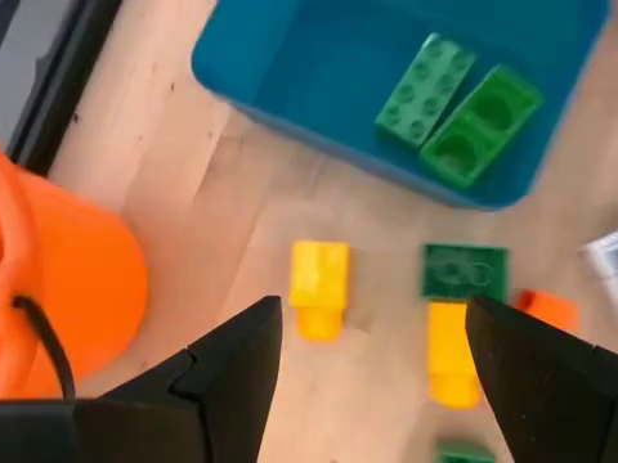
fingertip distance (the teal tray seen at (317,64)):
22 centimetres
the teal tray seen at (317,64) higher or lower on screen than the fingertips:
higher
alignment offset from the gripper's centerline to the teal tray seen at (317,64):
left: 2 centimetres / up: 7 centimetres
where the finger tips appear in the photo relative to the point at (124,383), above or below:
above
